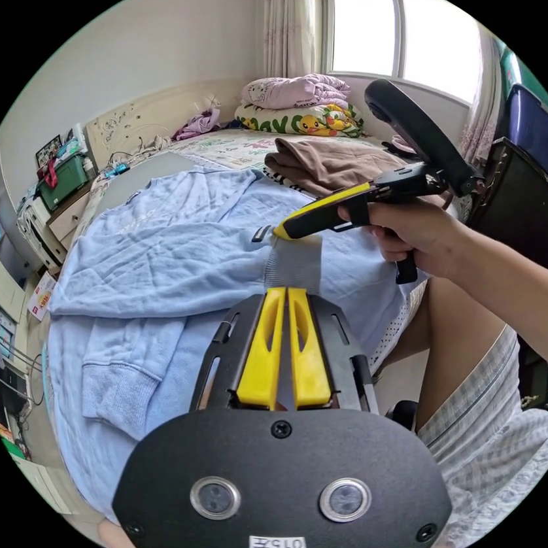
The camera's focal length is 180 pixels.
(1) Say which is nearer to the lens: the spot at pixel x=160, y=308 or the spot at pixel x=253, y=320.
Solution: The spot at pixel x=253, y=320.
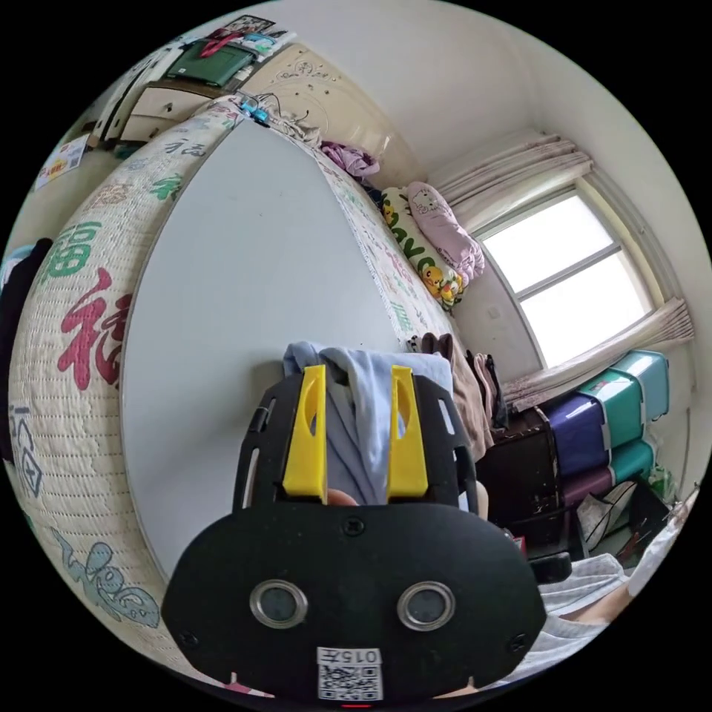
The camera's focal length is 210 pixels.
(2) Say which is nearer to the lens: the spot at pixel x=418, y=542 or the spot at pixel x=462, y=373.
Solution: The spot at pixel x=418, y=542.
